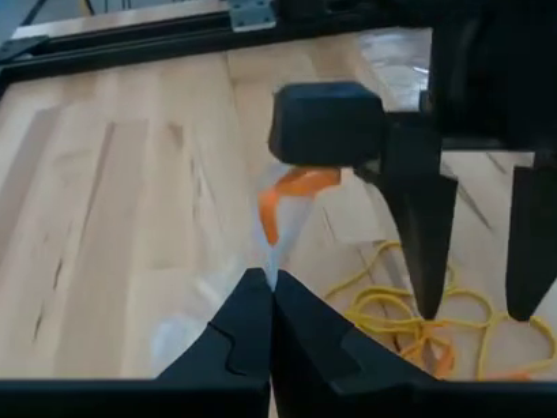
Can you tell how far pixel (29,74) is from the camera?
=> 0.50 m
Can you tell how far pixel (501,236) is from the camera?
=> 0.31 m
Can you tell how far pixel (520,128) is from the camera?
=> 0.16 m
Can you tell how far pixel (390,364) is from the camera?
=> 0.06 m
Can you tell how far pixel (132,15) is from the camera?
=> 0.61 m
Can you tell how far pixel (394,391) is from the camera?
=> 0.04 m
